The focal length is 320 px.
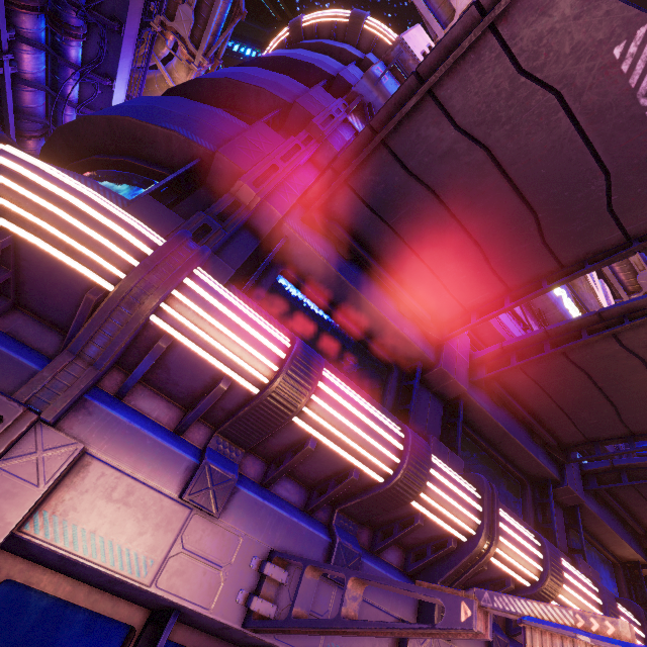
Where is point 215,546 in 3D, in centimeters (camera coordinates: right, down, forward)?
(-102, 211, 307)

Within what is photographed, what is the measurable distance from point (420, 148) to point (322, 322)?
3.22m

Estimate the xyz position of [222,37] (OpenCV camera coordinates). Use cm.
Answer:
(-468, -1329, 1505)

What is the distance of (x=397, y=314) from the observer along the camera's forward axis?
6410mm

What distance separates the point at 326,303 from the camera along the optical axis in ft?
19.9

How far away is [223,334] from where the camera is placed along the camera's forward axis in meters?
3.04

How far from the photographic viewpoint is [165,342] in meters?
2.92

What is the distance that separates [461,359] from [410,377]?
1.23 m

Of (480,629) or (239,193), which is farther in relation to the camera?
(239,193)

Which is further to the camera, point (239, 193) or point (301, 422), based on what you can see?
point (239, 193)

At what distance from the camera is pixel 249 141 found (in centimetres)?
528

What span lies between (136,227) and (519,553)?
6198mm

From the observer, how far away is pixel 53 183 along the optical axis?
8.99ft

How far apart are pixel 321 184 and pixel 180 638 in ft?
19.9

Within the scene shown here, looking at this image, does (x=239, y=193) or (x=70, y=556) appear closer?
(x=70, y=556)

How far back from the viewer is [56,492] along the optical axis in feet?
8.36

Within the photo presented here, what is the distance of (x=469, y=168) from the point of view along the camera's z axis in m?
4.74

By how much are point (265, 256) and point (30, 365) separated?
3.34 metres

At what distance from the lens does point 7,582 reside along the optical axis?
2686mm

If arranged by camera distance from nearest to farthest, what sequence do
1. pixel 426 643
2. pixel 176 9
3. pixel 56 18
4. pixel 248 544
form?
pixel 248 544 < pixel 426 643 < pixel 56 18 < pixel 176 9

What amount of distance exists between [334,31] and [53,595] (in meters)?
15.8

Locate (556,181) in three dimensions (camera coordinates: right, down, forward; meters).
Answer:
(3.24, -1.97, 4.50)

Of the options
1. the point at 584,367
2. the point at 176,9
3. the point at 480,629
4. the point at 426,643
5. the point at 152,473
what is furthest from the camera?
the point at 176,9
